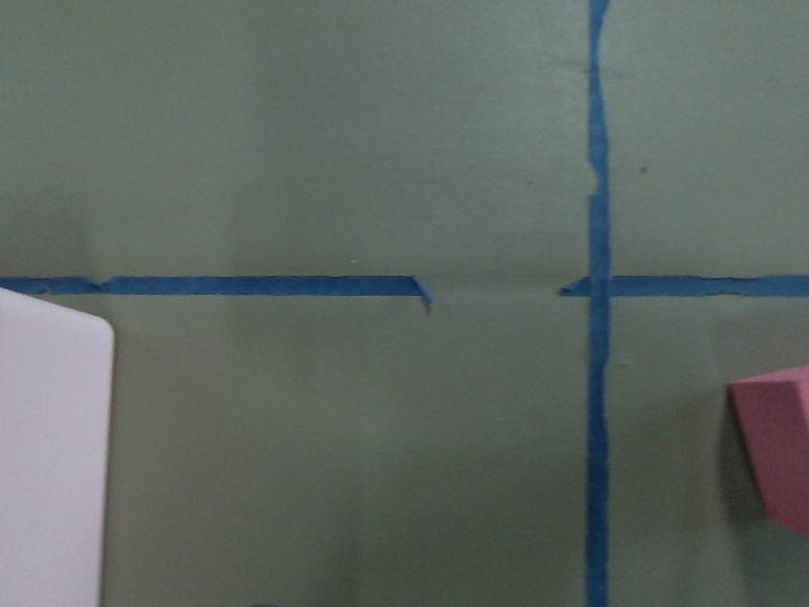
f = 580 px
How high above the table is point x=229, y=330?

approx. 0.0 cm

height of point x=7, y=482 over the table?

approx. 7.8 cm

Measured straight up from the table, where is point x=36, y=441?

approx. 6.2 cm

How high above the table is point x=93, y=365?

approx. 2.3 cm

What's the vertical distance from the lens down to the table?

approx. 29.2 cm

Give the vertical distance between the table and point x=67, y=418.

approx. 4.2 cm

